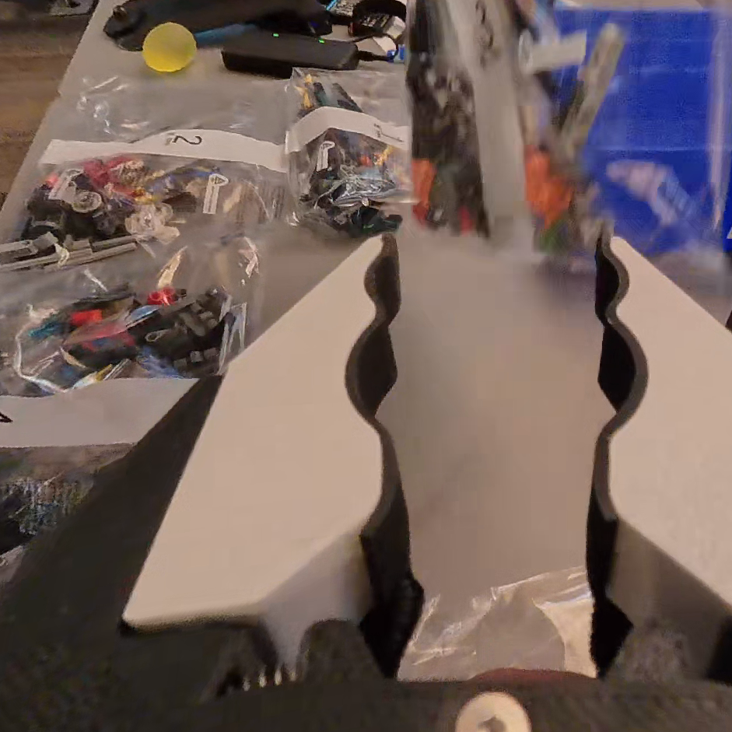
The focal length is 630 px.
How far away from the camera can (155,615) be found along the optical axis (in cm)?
7.0

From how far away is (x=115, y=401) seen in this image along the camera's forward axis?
0.371 metres

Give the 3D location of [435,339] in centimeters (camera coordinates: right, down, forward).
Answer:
(4.9, -1.9, 40.4)

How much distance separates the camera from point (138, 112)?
578mm

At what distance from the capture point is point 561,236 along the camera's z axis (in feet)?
0.855

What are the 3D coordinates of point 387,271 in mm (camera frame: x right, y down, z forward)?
(6, -19, 121)

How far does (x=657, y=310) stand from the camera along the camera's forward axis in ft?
0.319

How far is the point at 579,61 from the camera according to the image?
8.34 inches

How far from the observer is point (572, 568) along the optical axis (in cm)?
30.6

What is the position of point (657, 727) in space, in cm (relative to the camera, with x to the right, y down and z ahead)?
(2.4, 2.9, 4.9)

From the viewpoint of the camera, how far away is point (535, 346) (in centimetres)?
39.0

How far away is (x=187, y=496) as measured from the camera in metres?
0.081

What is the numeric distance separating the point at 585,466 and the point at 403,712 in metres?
0.309
